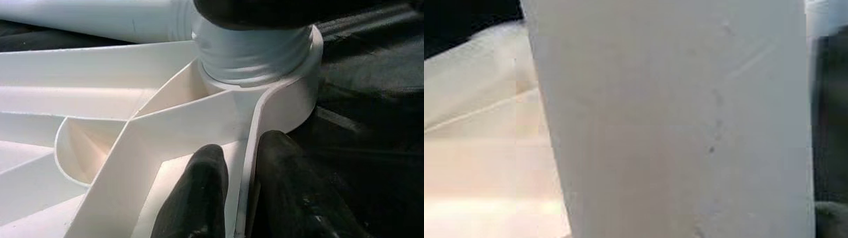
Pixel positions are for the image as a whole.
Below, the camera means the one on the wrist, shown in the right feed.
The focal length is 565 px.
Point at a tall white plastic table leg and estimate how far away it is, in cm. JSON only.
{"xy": [678, 137], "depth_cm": 6.7}
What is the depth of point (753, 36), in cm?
6.6
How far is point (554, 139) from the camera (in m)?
0.075
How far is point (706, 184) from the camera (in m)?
0.069
